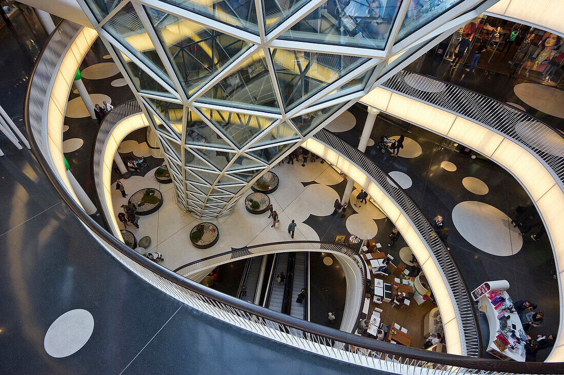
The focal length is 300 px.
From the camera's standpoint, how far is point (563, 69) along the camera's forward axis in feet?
61.4

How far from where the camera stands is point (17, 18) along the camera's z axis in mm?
19797

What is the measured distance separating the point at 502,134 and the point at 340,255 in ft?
35.6

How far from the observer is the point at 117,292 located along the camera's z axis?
6309 mm

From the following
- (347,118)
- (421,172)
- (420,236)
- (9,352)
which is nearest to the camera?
(9,352)

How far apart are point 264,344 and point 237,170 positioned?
963 centimetres

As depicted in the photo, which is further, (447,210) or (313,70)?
(447,210)

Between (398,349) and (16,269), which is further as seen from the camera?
(16,269)

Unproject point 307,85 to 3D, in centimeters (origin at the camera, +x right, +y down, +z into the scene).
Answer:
(72, -287, 844)

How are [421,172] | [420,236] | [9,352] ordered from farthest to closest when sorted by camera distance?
[421,172]
[420,236]
[9,352]

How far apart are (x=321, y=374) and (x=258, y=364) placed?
1141 mm

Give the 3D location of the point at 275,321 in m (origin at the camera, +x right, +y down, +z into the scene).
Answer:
(-0.10, 2.17, 4.82)

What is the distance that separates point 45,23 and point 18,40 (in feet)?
5.96

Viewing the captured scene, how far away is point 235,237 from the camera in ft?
65.9

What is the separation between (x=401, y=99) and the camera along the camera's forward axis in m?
15.5

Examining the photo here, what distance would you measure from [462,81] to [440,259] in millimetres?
10772

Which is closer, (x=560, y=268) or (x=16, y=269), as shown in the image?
(x=16, y=269)

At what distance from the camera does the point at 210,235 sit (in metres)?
19.6

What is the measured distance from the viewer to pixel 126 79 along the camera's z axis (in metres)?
10.1

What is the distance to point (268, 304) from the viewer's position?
802 inches

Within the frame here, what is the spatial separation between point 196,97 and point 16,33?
55.2ft

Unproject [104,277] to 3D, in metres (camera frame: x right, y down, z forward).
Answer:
(-3.88, 1.98, 6.53)

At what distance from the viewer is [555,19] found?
9.89m
